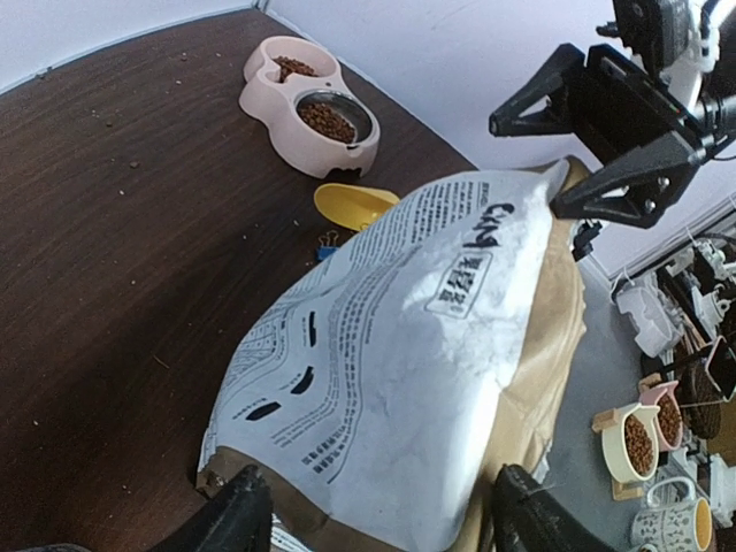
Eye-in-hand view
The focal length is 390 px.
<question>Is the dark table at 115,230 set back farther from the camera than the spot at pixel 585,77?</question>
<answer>Yep.</answer>
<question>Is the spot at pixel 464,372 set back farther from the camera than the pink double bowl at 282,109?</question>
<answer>Nope.</answer>
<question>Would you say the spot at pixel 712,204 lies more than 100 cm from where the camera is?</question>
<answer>Nope.</answer>
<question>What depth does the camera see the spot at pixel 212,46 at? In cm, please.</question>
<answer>Close to 53.2 cm.</answer>
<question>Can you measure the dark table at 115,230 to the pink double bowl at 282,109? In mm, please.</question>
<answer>About 263 mm, straight-line.</answer>
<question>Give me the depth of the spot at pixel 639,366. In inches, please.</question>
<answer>Around 26.1 in.</answer>
